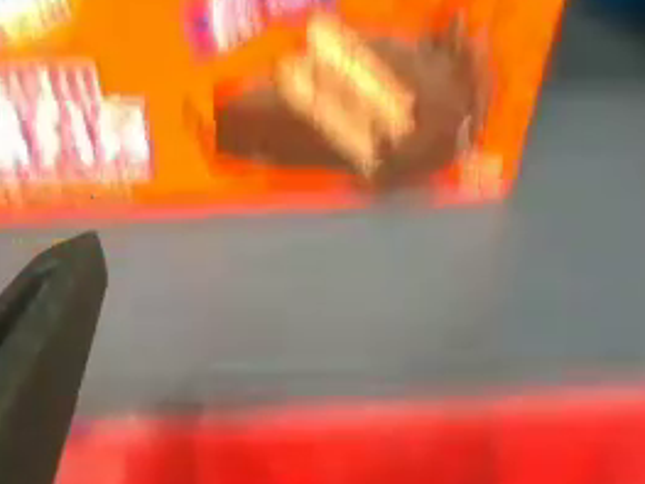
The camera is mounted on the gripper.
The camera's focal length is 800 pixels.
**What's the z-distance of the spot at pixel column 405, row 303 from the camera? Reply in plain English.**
It's about 225 mm away.

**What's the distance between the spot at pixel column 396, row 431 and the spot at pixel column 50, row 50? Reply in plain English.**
That's roughly 130 mm.

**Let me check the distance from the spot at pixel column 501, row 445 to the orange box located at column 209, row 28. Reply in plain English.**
133 mm

